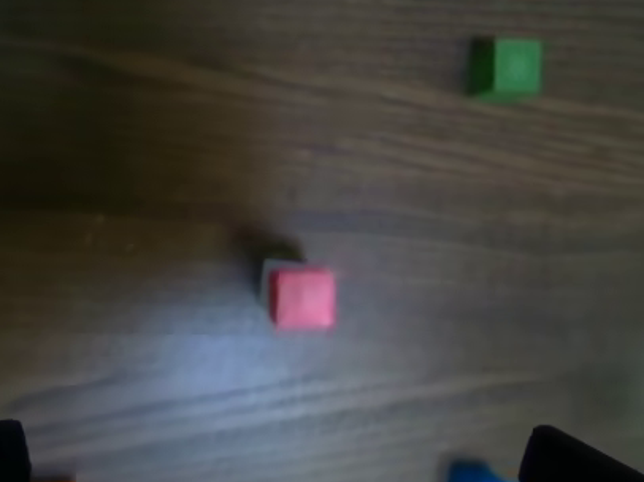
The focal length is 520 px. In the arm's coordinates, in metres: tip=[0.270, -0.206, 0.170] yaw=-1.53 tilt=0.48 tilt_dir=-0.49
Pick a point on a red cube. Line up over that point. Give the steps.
Red cube: pixel (303, 297)
Where the gripper would land: (203, 316)
Error right in the picture ≈ 0.045 m
Error up in the picture ≈ 0.014 m
Picture right, in the arm's axes = (cos(yaw), sin(yaw)) = (cos(-1.53), sin(-1.53)) = (0.041, -0.999)
Picture up, in the arm's axes = (-sin(yaw), cos(yaw)) = (0.999, 0.041)
Move = error right × picture right + error up × picture up = 0.045 × (0.041, -0.999) + 0.014 × (0.999, 0.041) = (0.016, -0.044) m
Goal = tip + move = (0.270, -0.206) + (0.016, -0.044) = (0.286, -0.250) m
Distance to move = √(0.016² + (-0.044)²) = 0.047 m
Lined up to begin with (within 0.02 m)? 0.047 ≥ 0.02, so no
